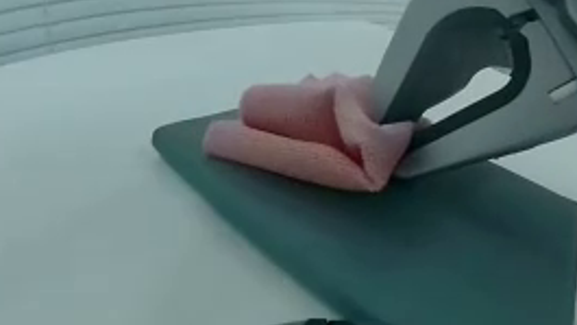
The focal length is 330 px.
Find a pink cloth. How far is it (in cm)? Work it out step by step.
Location: (314, 134)
Edges: (241, 105), (406, 146)
Apparent span = sqrt((406 - 241)^2 + (146 - 105)^2) = 170 px
Real span: about 8.2 cm
Depth = focal length * real span / apparent span = 330 * 8.2 / 170 = 15.9 cm
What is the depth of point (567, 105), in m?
0.113
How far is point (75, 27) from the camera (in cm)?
30.5
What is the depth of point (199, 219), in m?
0.149
